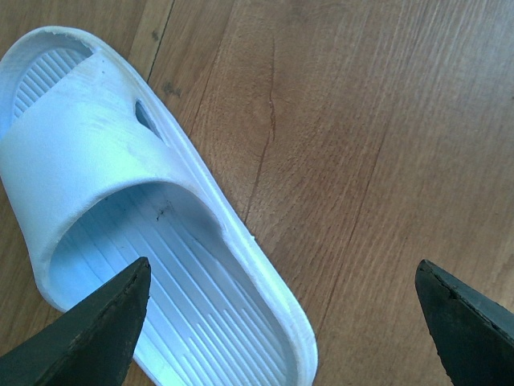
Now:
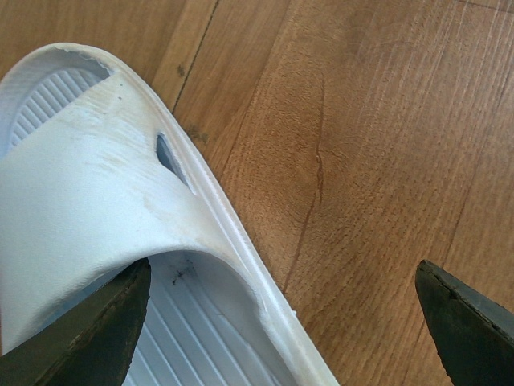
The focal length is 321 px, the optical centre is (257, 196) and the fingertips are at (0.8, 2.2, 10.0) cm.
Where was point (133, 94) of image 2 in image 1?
[114, 69]
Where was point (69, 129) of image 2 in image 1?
[65, 98]
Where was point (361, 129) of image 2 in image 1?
[304, 78]
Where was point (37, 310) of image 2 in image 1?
[56, 227]
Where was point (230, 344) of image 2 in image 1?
[203, 258]
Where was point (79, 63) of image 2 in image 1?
[66, 43]
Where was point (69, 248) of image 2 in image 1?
[75, 183]
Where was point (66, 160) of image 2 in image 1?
[65, 122]
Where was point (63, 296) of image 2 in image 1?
[74, 215]
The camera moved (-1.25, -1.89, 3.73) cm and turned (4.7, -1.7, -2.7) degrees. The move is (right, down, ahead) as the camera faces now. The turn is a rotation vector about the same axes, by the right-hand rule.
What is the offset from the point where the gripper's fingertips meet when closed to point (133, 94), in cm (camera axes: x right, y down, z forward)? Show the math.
In image 1: (114, 69)
Lens distortion: small
Corrected for the turn = (114, 69) rotated by (-4.7, 1.7, 2.7) degrees = (134, 94)
Disparity in x = 134 - 133 = 1 px, too small to triangulate
Depth ≈ 12.8 cm
Right of the camera = (x - centre x) * depth / focal length = (133 - 257) * 12.8 / 321 = -4.9 cm
Down from the camera = (y - centre y) * depth / focal length = (94 - 196) * 12.8 / 321 = -4.1 cm
Offset = (right, down, depth) - fingertips = (-4.9, -4.1, 12.8) - (0.8, 2.2, 10.0) = (-5.7, -6.3, 2.8) cm
Between the fingers? no
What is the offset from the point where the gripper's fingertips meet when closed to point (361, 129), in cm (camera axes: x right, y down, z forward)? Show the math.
In image 1: (304, 78)
Lens distortion: small
Corrected for the turn = (304, 78) rotated by (-4.7, 1.7, 2.7) degrees = (317, 109)
Disparity in x = 317 - 361 = -44 px
Pixels from centre = 317 - 257 = 60 px
Depth = (focal length * move right - pixels from centre * move ahead) / disparity = (321 * (-1.25) - 60 * 3.73) / (-44) = (-401.25 - 223.8) / (-44) = -625.05 / (-44) = 14.2 cm
Right of the camera = (x - centre x) * depth / focal length = (361 - 257) * 14.2 / 321 = 4.6 cm
Down from the camera = (y - centre y) * depth / focal length = (129 - 196) * 14.2 / 321 = -3.0 cm
Offset = (right, down, depth) - fingertips = (4.6, -3.0, 14.2) - (0.8, 2.2, 10.0) = (3.8, -5.2, 4.2) cm
Between the fingers? no
